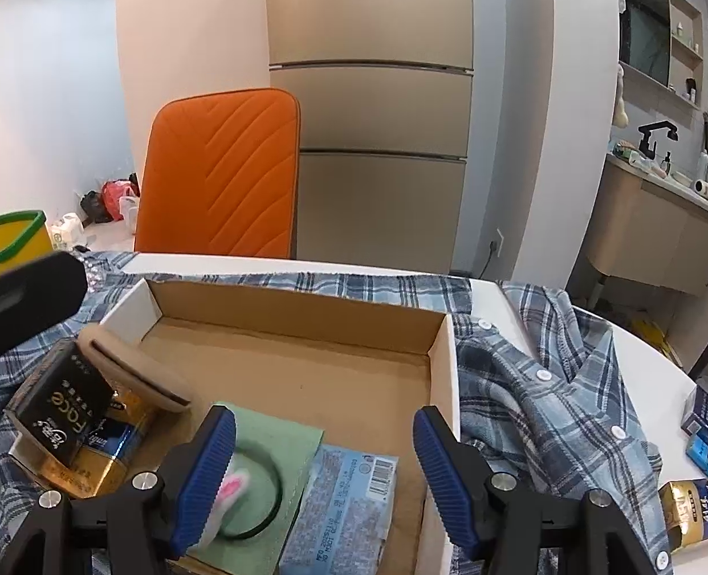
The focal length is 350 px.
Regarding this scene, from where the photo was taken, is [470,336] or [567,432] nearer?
[567,432]

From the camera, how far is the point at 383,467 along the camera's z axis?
0.512ft

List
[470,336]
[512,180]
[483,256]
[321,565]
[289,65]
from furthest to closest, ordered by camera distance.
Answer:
[483,256] > [512,180] > [289,65] > [470,336] > [321,565]

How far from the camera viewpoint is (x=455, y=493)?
74 mm

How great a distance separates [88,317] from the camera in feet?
0.881

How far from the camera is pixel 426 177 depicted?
905mm

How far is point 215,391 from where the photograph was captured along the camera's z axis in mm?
213

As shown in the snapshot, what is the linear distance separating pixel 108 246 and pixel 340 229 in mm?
1899

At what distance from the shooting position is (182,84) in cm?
121.9

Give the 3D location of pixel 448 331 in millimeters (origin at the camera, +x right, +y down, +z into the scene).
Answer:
(59, 27, 212)

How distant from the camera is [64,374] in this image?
144 millimetres

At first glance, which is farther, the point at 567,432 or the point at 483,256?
the point at 483,256

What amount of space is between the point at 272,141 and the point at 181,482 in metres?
0.486

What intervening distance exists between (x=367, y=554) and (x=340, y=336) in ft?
0.505

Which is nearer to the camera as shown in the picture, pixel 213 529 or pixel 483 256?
pixel 213 529

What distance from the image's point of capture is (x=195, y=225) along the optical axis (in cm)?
58.0

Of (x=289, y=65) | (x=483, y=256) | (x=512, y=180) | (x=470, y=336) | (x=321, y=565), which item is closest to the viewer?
(x=321, y=565)

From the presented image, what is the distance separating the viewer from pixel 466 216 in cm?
150.0

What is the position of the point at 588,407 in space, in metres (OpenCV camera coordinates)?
(0.168, 0.079, 0.195)

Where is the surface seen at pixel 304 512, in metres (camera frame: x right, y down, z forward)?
(-0.021, 0.103, 0.136)

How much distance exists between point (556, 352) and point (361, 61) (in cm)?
80.4

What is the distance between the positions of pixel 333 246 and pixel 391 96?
0.477 m

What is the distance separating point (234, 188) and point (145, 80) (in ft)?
4.234
